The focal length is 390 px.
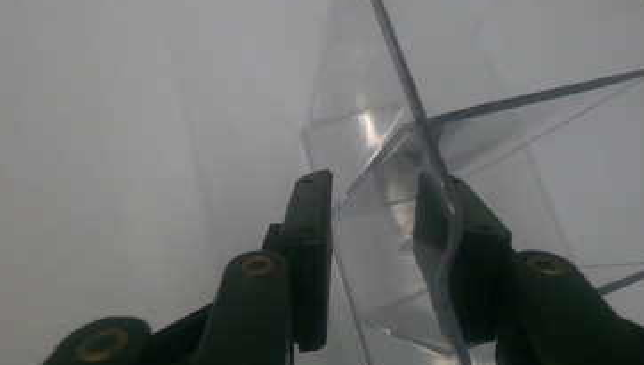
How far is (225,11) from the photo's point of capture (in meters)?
0.179

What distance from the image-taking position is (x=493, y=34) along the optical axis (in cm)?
20.3

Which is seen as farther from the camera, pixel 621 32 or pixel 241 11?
pixel 621 32

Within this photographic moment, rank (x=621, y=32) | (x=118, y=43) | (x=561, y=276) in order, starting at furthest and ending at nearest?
(x=621, y=32)
(x=118, y=43)
(x=561, y=276)

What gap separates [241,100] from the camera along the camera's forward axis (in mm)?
169

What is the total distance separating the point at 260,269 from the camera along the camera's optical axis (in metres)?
0.068

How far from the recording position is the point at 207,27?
0.175 m

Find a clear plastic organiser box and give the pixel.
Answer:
[509, 134]

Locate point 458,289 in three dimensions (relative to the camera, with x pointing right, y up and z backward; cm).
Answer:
(2.6, -2.0, -7.3)

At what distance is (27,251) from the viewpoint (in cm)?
14.0

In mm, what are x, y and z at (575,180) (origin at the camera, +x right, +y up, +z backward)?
(125, 1, -186)

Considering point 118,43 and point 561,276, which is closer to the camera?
point 561,276

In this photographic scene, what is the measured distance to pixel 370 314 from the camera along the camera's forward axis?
5.65 inches

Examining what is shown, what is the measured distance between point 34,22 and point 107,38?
0.093 feet

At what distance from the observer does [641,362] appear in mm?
48

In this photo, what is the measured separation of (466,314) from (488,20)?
0.603ft

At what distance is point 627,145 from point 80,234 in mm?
258

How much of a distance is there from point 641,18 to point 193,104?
0.262 m
